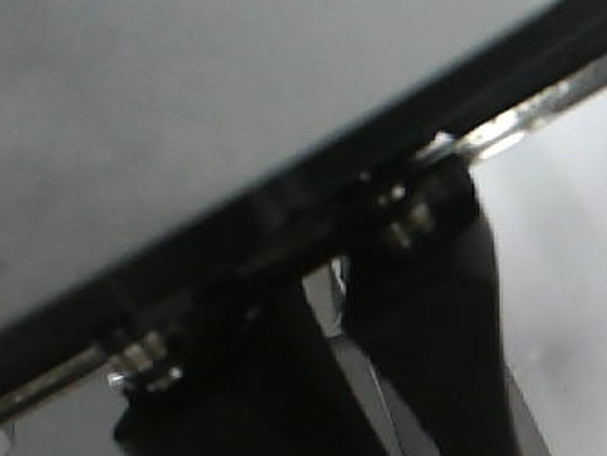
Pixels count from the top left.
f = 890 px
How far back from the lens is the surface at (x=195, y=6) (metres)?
It's about 0.063 metres away.
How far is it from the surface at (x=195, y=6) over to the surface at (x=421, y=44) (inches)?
I'd say 0.7 inches.
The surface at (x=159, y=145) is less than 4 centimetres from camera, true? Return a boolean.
False
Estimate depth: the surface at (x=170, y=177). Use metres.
0.072 metres, roughly.
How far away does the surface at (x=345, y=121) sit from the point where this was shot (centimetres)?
It's 7.4 centimetres away.
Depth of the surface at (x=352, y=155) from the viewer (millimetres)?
Its depth is about 107 millimetres.
